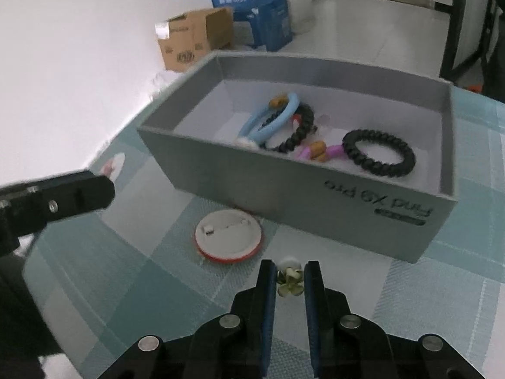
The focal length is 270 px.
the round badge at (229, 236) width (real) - 4.0 cm.
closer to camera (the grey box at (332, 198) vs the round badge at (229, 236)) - The grey box.
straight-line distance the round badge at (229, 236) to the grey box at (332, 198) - 7.0 cm.
